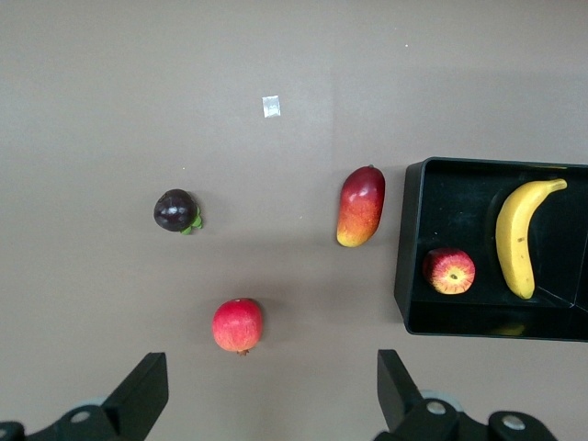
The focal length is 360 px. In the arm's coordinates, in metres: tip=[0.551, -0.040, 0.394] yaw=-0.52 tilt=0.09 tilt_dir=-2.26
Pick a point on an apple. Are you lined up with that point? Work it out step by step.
Apple: at (447, 266)
Where the gripper would land: (294, 218)
Error right in the picture ≈ 0.219 m
Error up in the picture ≈ -0.065 m
Picture right, in the arm's axes = (cos(yaw), sin(yaw)) = (cos(-0.52), sin(-0.52)) = (0.868, -0.497)
Picture up, in the arm's axes = (-sin(yaw), cos(yaw)) = (0.497, 0.868)
Move = error right × picture right + error up × picture up = 0.219 × (0.868, -0.497) + (-0.065) × (0.497, 0.868) = (0.158, -0.165) m
New position = tip + move = (0.551, -0.040) + (0.158, -0.165) = (0.709, -0.205) m
Distance to move = √(0.158² + (-0.165)²) = 0.228 m
Lined up (within 0.02 m)? 0.228 ≥ 0.02, so no
